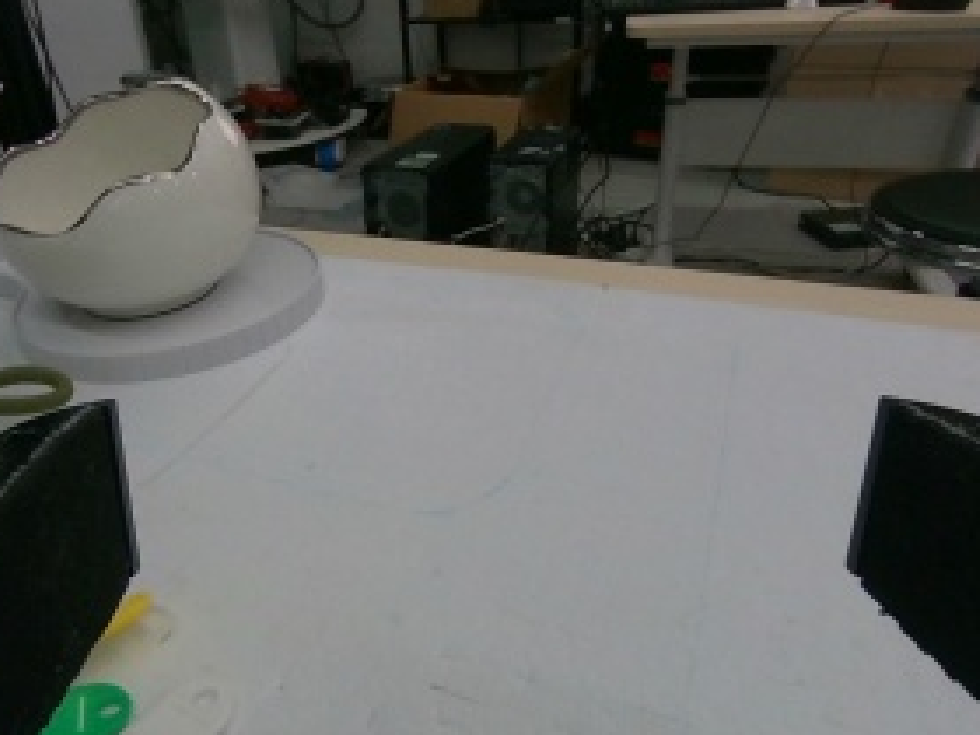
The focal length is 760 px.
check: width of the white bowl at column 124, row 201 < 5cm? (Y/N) N
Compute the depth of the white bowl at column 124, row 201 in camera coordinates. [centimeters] 33.1
